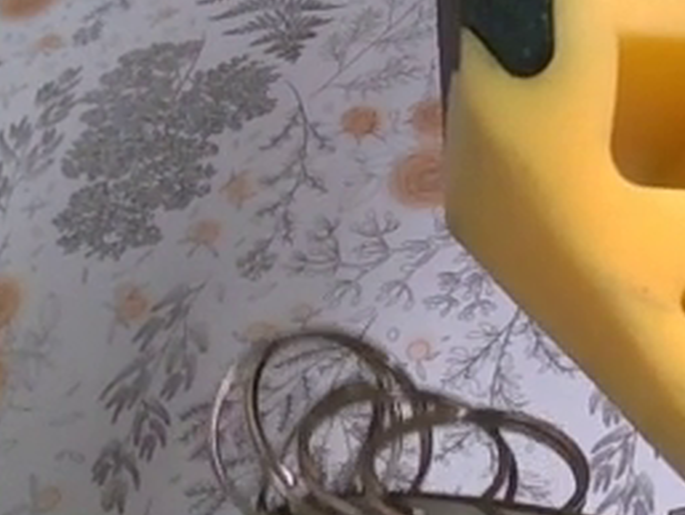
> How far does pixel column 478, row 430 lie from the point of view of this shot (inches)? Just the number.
15.2
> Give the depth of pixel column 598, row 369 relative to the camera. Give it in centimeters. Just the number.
7.9
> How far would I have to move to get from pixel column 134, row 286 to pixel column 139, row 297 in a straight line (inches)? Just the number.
0.3
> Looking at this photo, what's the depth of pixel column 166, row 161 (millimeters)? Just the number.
525
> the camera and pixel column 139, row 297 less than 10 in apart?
No.
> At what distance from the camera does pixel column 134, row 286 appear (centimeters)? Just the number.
47.5
